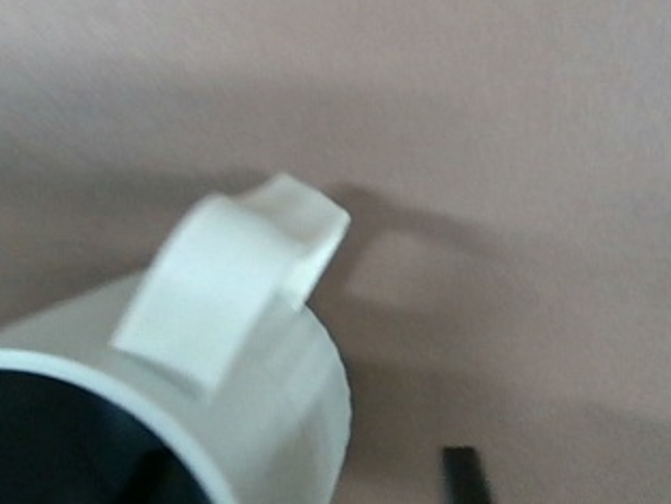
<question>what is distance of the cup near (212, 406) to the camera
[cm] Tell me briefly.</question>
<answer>Depth: 14 centimeters.</answer>
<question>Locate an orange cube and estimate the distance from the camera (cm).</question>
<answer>This photo doesn't show any orange cube.</answer>
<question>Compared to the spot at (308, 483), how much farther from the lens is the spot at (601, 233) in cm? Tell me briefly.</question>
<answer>Estimated 4 centimeters.</answer>
